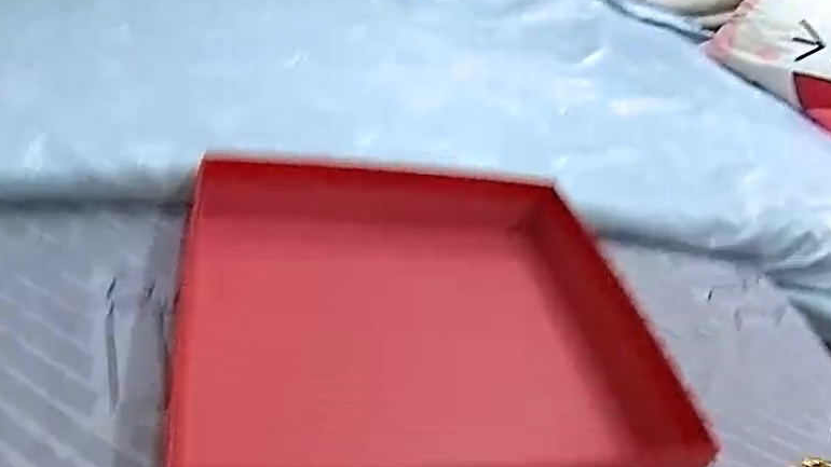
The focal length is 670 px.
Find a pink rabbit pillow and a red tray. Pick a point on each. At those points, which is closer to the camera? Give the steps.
Pink rabbit pillow: at (812, 35), depth: about 85.8 cm
Red tray: at (427, 331), depth: about 37.7 cm
Compare the depths: 37.7 < 85.8
Closer to the camera: red tray
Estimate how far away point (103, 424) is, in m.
0.295
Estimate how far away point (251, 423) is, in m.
0.308
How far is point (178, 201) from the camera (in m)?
0.420
